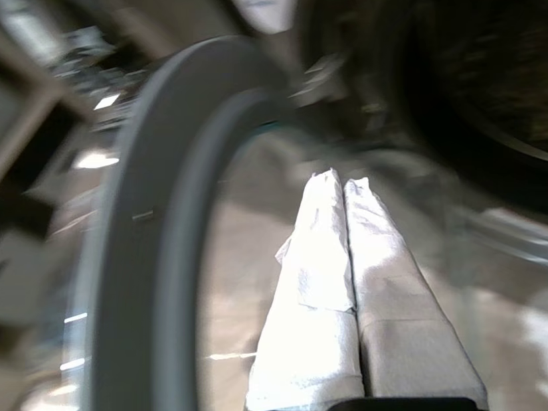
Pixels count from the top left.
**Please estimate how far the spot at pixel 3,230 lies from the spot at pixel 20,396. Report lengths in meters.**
0.522 meters

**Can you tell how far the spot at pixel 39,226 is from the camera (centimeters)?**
124.5 centimeters

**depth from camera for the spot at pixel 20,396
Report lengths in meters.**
1.317 meters

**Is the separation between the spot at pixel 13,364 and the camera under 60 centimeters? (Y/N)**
N

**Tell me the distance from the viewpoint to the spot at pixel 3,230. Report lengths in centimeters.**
118.1 centimeters

